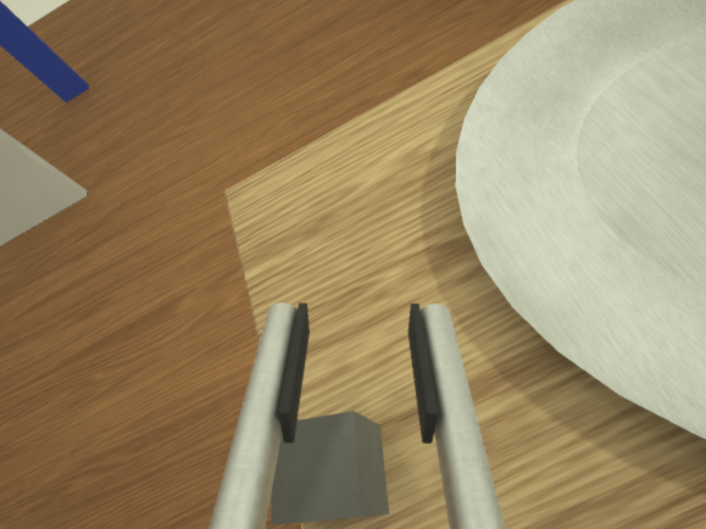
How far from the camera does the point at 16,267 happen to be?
1.896 m

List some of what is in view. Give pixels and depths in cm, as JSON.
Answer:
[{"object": "cube", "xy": [331, 471], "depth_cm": 13.7}]

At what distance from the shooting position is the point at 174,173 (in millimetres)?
1820

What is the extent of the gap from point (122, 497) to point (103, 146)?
5.636 feet

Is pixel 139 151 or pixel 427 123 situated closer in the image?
pixel 427 123

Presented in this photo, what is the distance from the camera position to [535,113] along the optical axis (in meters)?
0.204

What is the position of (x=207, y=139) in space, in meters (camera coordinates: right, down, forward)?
(-0.641, -0.552, 1.859)

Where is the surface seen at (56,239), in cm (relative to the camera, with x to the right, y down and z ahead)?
(-132.2, -11.1, 189.3)

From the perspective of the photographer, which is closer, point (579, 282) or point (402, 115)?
point (579, 282)

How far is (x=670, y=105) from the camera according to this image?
0.188 metres

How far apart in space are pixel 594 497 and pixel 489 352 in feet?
0.188

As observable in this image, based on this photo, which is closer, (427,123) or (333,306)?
(333,306)

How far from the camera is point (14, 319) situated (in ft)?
5.632

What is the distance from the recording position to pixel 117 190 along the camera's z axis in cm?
191.2

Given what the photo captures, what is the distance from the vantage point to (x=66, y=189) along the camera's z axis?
6.292 ft

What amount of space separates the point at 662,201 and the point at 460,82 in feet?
0.433

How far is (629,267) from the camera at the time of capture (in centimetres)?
15.8

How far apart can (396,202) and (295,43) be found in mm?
2068
